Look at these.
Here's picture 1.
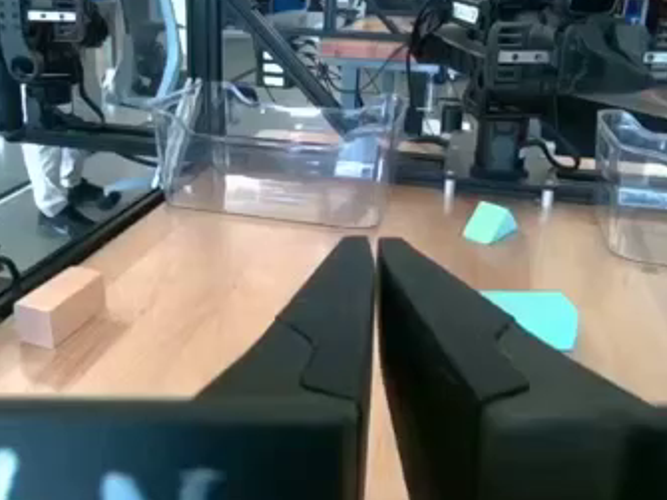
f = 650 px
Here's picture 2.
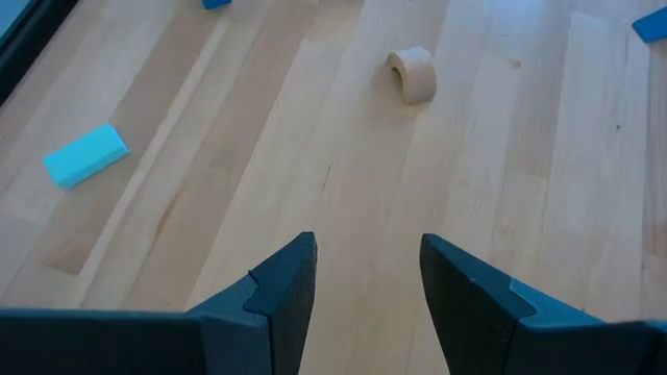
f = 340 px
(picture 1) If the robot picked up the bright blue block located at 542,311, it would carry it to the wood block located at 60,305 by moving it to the left in the frame.
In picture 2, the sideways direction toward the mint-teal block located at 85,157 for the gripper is left.
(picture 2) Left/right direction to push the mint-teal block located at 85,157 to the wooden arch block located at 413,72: right.
